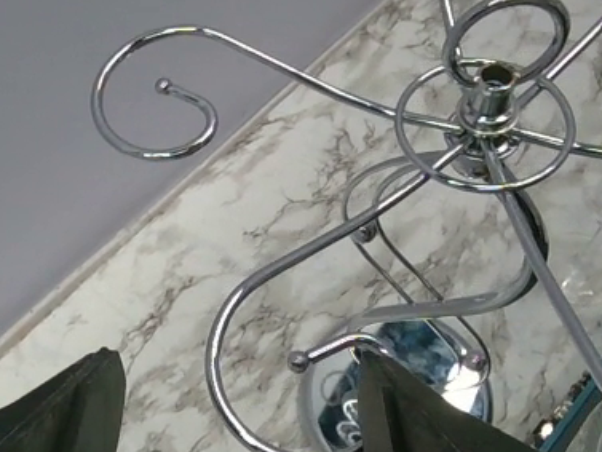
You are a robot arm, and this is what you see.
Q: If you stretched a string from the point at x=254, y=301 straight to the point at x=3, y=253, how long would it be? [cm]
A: 21 centimetres
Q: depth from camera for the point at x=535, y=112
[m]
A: 0.63 metres
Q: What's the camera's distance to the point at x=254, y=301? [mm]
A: 537 millimetres
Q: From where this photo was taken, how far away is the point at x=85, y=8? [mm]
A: 437 millimetres
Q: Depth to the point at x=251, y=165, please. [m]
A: 0.61 metres
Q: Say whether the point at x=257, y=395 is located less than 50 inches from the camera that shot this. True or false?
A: true
